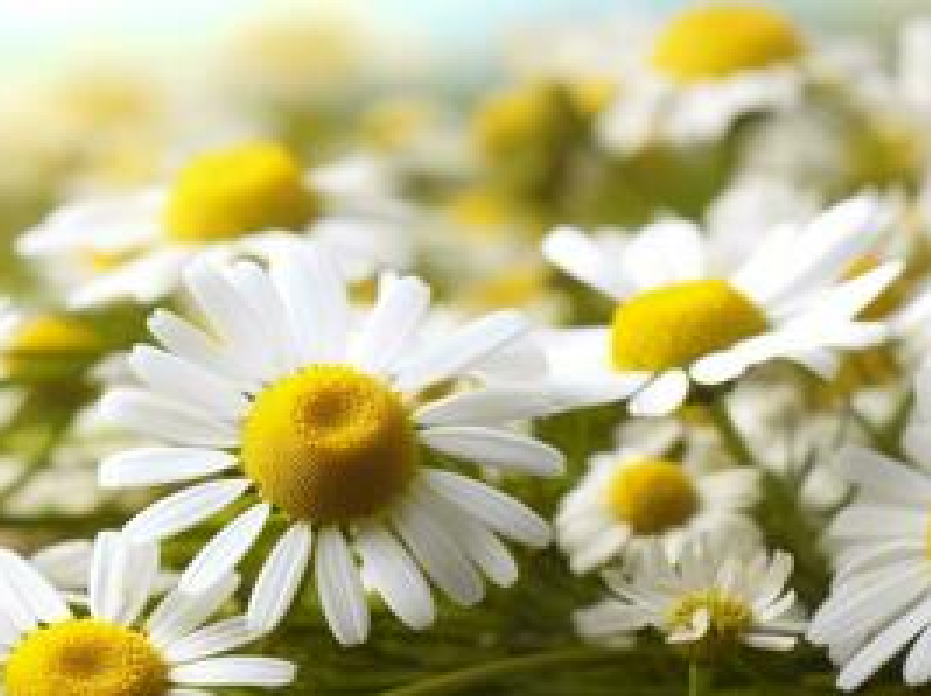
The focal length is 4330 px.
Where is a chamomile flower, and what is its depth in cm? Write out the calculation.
Location: (334, 438)
Edge pixels: (131, 365), (547, 526)
Span in pixels = sqrt((547 - 131)**2 + (526 - 365)**2) = 446 px
Physical span ~ 2.4 cm
Depth = focal length * physical span / span in pixels = 4330 * 2.4 / 446 = 23.3 cm
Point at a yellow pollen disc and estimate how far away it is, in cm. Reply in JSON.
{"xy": [330, 445], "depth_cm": 22.7}
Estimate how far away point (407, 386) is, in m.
0.234
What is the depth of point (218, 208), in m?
0.278
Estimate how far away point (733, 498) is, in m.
0.253
